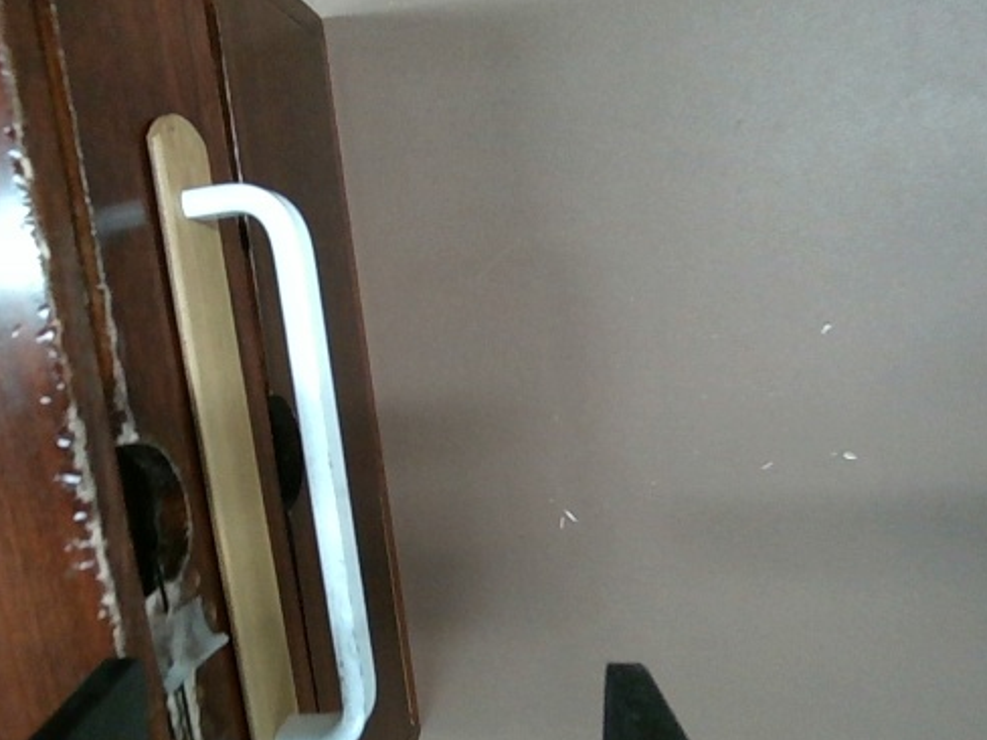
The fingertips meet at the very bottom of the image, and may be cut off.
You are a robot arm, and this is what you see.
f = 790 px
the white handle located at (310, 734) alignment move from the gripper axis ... 2.3 centimeters left and 4.1 centimeters down.
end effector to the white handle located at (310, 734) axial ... 6.5 centimeters.
